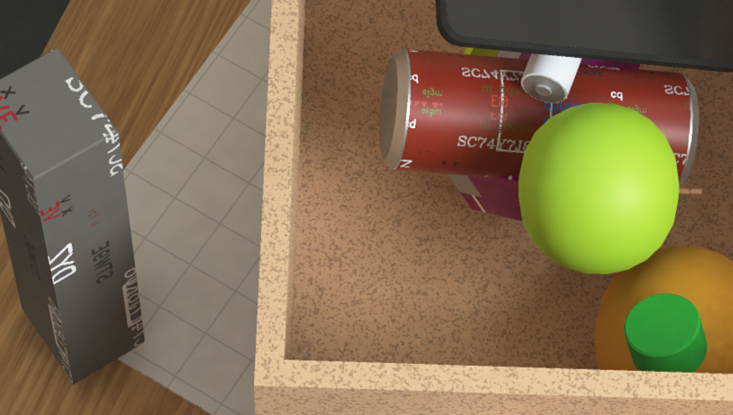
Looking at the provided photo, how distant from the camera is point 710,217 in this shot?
3.950 feet

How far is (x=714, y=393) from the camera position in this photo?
984mm

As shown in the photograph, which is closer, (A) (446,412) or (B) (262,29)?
(A) (446,412)

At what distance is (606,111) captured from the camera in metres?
1.078

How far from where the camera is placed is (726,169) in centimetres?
121.5

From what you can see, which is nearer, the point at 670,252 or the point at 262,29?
the point at 670,252

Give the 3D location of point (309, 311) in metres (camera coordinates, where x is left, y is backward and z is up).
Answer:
(0.026, -1.177, -0.047)

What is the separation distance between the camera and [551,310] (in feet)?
3.874

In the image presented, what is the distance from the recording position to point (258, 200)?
120.3cm

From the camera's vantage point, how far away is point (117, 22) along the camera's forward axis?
124.6cm

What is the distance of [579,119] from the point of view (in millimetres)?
1074

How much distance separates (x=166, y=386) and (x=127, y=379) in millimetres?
18

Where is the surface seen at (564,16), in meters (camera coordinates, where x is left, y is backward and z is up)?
(-0.084, -1.106, 0.081)

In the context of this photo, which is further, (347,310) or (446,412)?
(347,310)

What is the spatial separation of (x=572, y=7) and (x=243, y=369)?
0.724 ft

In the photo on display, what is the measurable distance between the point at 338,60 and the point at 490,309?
0.147 metres

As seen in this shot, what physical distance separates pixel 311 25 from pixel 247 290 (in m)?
0.142
